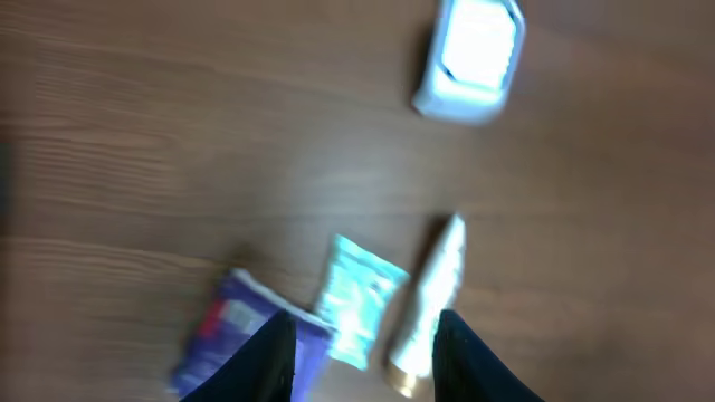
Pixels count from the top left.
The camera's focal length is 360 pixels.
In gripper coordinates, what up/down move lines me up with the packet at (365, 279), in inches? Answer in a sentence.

For the arm to point straight at the packet at (365, 279), its up/down shift in the tool frame is 7.2 inches down.

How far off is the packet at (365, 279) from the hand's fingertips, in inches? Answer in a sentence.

The separation between the fingertips and the packet at (365, 279) measures 12.4 inches.

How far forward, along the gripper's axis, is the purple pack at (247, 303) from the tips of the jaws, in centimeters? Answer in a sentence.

Moving straight along its axis, the tool tip reaches the level of the purple pack at (247, 303) after 19.9 centimeters.

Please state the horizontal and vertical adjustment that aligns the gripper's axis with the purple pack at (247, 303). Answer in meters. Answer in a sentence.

To center the purple pack at (247, 303) on the tool axis, the gripper moves 0.107 meters left and 0.168 meters down.

